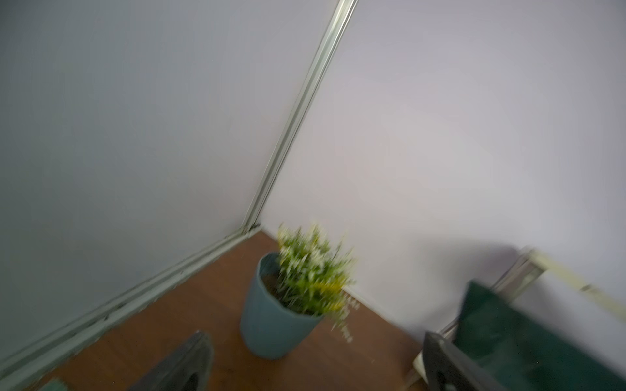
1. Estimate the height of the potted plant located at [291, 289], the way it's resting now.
18.8 cm
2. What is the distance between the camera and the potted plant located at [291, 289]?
31.5 cm
